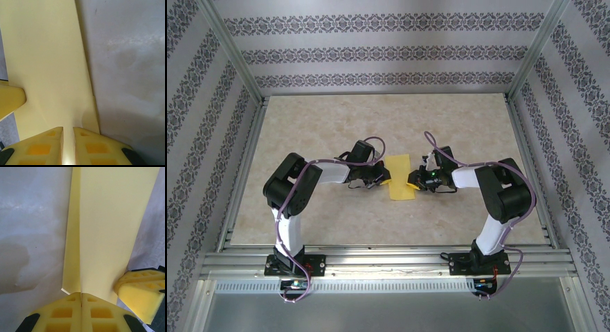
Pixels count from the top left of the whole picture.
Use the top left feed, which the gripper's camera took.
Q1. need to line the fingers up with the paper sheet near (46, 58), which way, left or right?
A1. left

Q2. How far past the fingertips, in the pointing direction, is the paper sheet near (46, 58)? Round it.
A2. 1 inch

